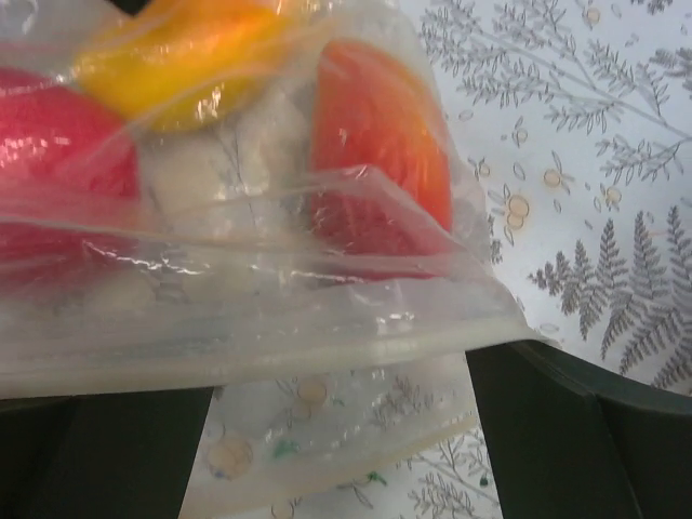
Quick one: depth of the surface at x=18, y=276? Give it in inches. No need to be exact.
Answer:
The surface at x=18, y=276 sits about 7 inches away.
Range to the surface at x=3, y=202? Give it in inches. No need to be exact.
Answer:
Roughly 6 inches from the viewpoint.
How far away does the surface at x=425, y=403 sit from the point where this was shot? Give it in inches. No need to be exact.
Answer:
Looks like 8 inches.
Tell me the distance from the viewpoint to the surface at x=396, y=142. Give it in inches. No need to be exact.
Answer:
Maybe 7 inches.
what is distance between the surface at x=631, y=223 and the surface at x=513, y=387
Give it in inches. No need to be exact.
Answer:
About 6 inches, straight-line.
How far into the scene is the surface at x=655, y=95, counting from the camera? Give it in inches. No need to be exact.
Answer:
9 inches.
